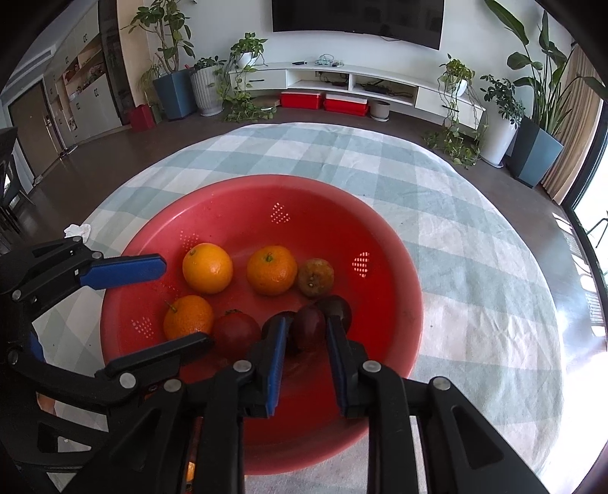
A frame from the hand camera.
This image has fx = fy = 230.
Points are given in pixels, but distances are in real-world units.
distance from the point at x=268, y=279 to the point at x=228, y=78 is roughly 212.6 cm
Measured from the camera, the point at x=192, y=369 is 13.8 cm away.
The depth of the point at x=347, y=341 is 9.6 cm.
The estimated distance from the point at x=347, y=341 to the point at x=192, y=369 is 11.3 cm.
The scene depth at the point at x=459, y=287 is 18.1 cm.
